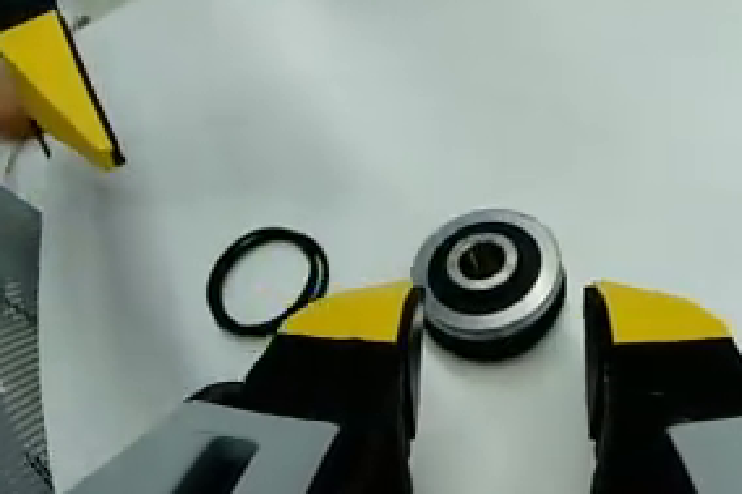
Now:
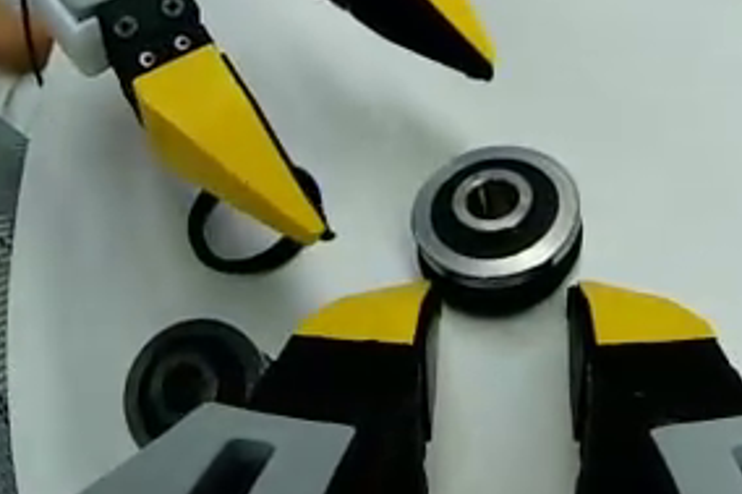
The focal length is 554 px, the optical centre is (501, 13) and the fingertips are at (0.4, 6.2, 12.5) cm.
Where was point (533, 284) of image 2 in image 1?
[522, 334]
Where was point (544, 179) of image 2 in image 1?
[528, 238]
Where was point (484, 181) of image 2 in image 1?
[474, 244]
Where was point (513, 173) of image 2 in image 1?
[499, 235]
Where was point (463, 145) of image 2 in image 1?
[454, 209]
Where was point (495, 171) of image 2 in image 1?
[483, 234]
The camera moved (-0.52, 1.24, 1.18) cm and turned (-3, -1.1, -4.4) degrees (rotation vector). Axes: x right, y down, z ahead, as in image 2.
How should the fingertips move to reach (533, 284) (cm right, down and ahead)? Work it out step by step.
Same point in image 1: (522, 334)
Lens distortion: too large to triangulate
Depth by eye ≈ 11.7 cm
Right of the camera ≈ 0.7 cm
Down from the camera ≈ 6.3 cm
Offset = (right, down, depth) − fingertips = (0.7, 6.3, 11.7) − (0.4, 6.2, 12.5) = (0.3, 0.1, -0.8) cm
Between the fingers? yes
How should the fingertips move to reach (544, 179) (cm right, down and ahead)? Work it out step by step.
Same point in image 1: (528, 238)
Lens distortion: too large to triangulate
Depth by eye ≈ 13.4 cm
Right of the camera ≈ 1.1 cm
Down from the camera ≈ 4.2 cm
Offset = (right, down, depth) − fingertips = (1.1, 4.2, 13.4) − (0.4, 6.2, 12.5) = (0.7, -2.0, 0.9) cm
Between the fingers? no
